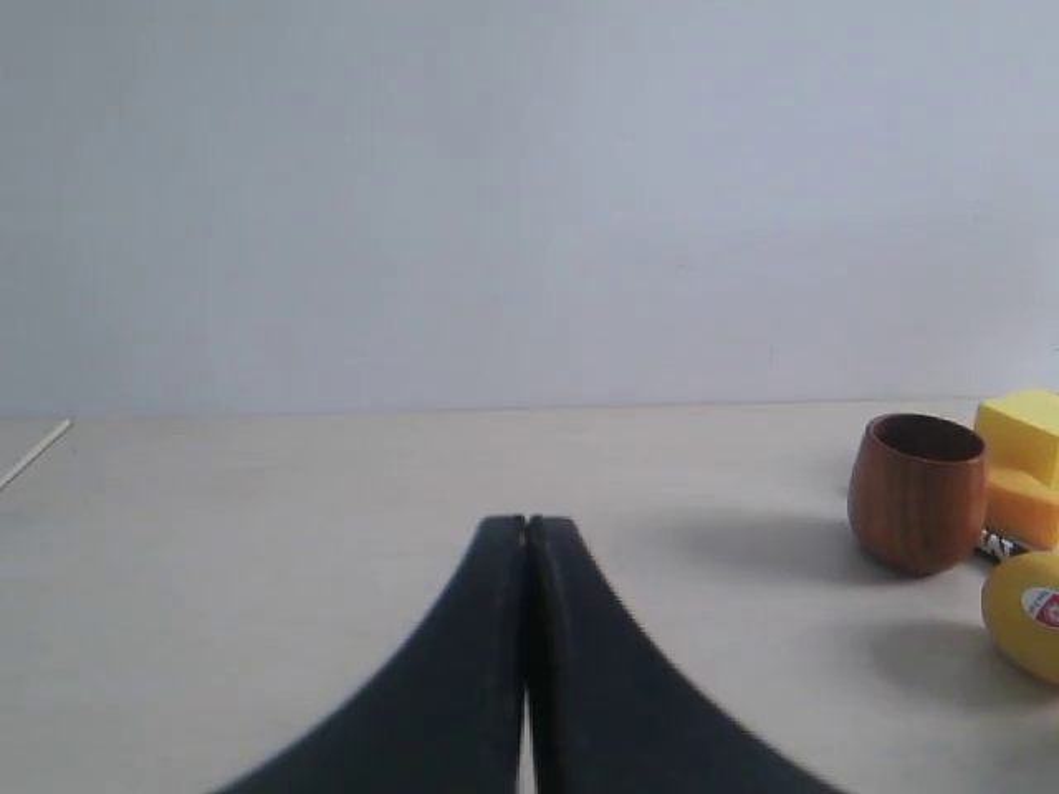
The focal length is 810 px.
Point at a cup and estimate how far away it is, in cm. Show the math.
Pixel: (917, 483)
Edge pixels: (916, 414), (916, 576)
Apparent size = 576 - 414 = 162 px
True size ~ 9.7 cm
Distance from the camera = focal length * true size / apparent size = 810 * 9.7 / 162 = 48.5 cm
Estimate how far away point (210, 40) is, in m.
0.58
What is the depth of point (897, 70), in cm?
60.6
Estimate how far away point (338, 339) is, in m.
0.68
